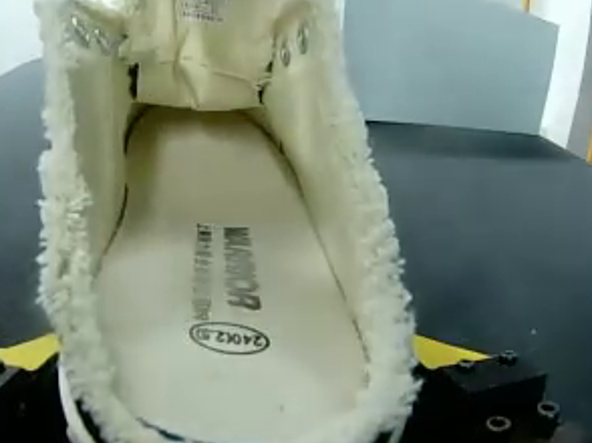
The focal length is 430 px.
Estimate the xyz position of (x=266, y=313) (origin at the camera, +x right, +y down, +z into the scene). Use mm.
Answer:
(-7, 23, 105)

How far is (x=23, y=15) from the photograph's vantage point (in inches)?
44.50

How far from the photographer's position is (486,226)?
0.744 ft

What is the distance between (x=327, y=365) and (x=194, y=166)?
10.1 centimetres

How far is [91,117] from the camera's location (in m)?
0.102

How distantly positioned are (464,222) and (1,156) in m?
0.286

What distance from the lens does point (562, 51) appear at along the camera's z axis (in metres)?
1.648

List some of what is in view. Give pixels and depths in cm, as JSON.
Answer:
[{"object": "tongue", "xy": [194, 31], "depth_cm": 14.6}]

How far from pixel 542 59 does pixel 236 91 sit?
0.427m

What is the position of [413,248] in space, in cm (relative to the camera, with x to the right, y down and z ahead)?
(5.6, 1.3, 19.7)

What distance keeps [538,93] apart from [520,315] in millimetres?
391

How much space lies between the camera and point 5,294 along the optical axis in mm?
122

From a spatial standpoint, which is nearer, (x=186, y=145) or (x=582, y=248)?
(x=186, y=145)

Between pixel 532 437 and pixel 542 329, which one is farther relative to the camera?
pixel 542 329

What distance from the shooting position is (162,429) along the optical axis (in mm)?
66

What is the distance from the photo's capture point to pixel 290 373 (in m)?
0.086

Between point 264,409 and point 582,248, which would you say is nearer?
point 264,409

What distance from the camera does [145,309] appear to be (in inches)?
3.88
